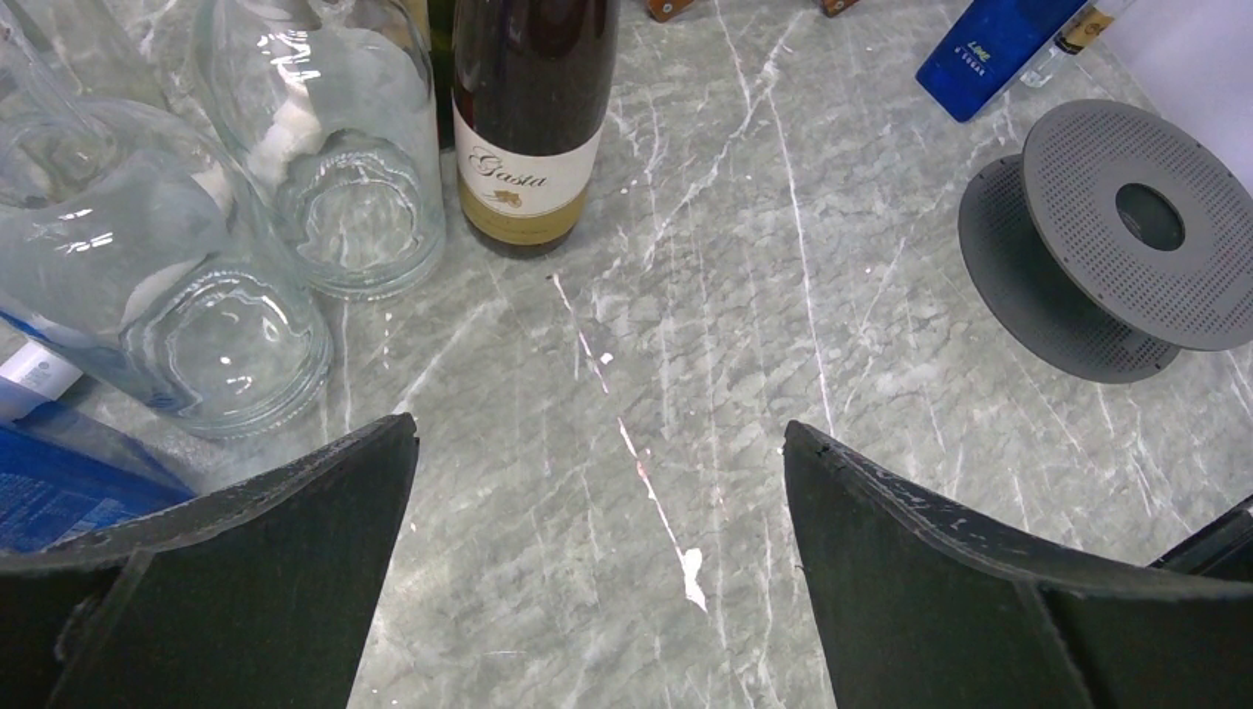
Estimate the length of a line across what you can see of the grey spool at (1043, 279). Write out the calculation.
Physical size ~ 18.3 cm
Endpoints: (968, 187), (1127, 381)
Size in the image = sqrt((1127 - 968)**2 + (381 - 187)**2) = 251 px
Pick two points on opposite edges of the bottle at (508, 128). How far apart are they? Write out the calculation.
Physical size ~ 6.9 cm
Endpoints: (455, 128), (600, 128)
Size in the image = 600 - 455 = 145 px
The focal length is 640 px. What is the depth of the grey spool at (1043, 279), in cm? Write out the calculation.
Distance = focal length * physical size / size in the image = 640 * 18.3 / 251 = 46.7 cm
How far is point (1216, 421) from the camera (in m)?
0.464
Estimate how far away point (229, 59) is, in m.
0.242
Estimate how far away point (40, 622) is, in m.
0.054
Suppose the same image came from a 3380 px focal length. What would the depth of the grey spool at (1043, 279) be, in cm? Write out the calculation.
Distance = focal length * physical size / size in the image = 3380 * 18.3 / 251 = 246.4 cm
